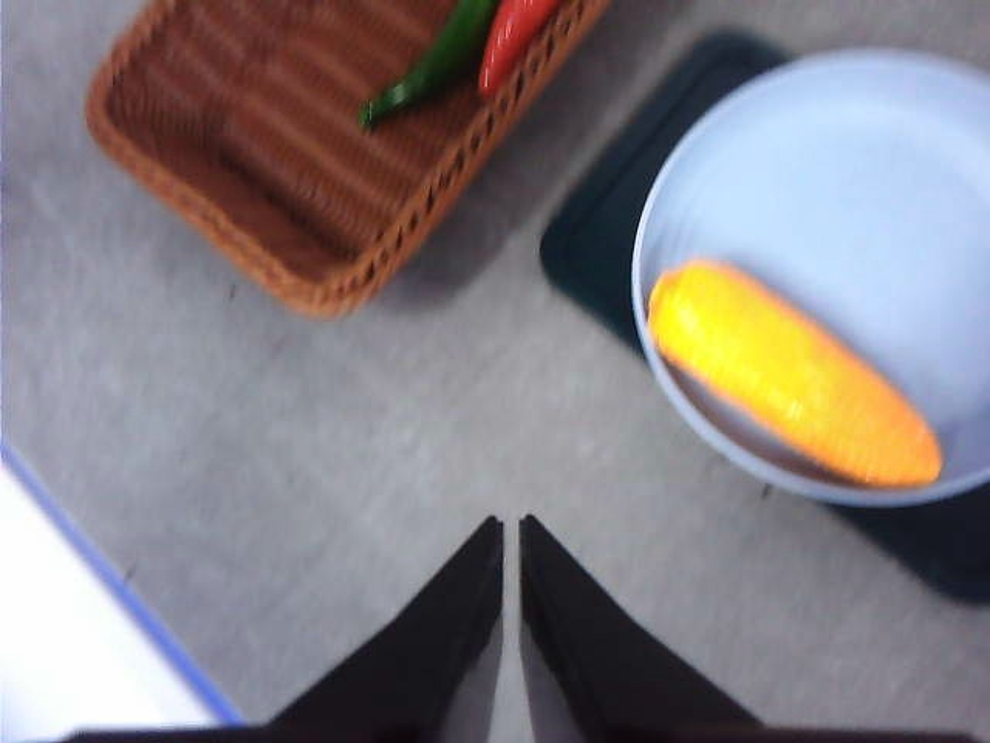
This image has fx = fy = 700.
(1) the corn how wide
Use a full sentence.
Solution: Measured across, the corn comes to 0.049 metres.
(2) Which sits in front relative to the camera, the basket or the corn? Use a full sentence.
Solution: The nearer to the camera, of the basket and the corn, is the corn.
(3) What's the end-to-end length of the corn? Use a full sentence.
Solution: The longest visible dimension of the corn is 0.140 metres.
(4) What distance separates the plate from the camera? Use a full sentence.
Solution: The picture puts the plate at a depth of 0.346 metres.
